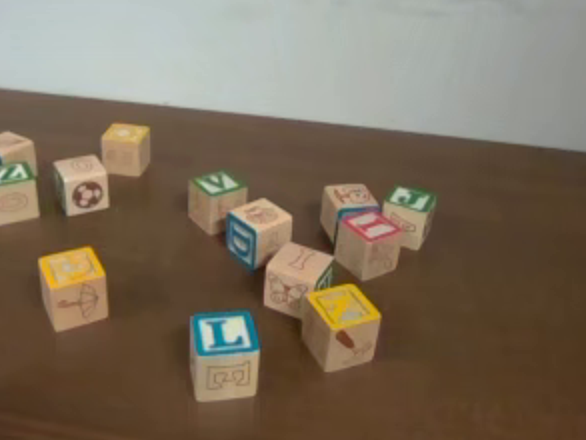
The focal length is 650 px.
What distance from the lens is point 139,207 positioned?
0.47 meters

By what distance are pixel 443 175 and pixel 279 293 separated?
236mm

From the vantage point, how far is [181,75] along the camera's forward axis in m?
0.61

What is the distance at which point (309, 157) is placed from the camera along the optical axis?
21.96 inches

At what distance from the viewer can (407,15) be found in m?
0.56

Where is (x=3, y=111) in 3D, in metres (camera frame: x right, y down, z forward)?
(-0.271, -0.102, 0.587)

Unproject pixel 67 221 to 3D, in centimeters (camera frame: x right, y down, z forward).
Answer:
(-15.7, 0.1, 44.3)

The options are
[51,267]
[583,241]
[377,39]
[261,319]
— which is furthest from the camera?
[377,39]

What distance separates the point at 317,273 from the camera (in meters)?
0.36

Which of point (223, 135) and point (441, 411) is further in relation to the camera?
point (223, 135)

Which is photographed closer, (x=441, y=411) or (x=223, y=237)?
(x=441, y=411)

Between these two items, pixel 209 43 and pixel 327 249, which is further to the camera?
pixel 209 43

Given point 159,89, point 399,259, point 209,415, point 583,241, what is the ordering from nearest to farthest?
point 209,415 < point 399,259 < point 583,241 < point 159,89

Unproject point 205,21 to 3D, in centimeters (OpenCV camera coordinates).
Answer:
(-8.1, -18.2, 58.1)

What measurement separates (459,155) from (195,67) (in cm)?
25.7

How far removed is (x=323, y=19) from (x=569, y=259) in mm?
286

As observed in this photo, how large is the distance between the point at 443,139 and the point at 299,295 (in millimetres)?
308

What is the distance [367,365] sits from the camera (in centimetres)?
35.2

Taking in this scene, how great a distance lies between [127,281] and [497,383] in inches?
8.56

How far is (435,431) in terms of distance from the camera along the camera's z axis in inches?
12.52

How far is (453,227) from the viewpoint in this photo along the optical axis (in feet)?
1.57

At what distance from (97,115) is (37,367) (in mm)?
323

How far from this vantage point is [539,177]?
0.56 m
